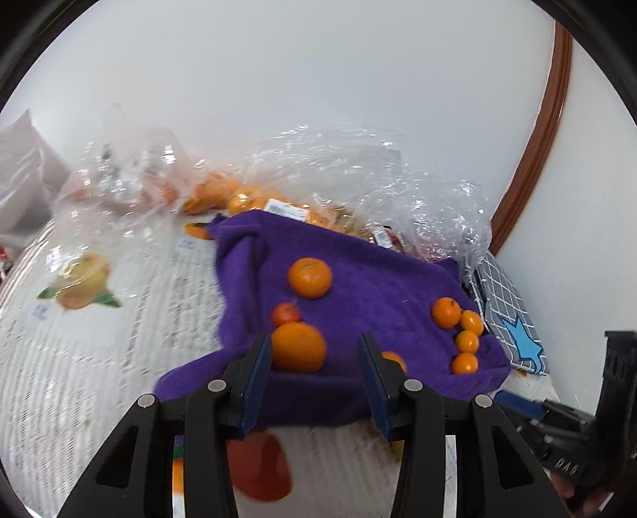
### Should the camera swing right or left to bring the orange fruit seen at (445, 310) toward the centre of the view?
Right.

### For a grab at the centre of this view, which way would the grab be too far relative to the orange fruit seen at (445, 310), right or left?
Left.

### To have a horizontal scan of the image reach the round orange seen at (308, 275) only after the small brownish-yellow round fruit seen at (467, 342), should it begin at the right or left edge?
Right.

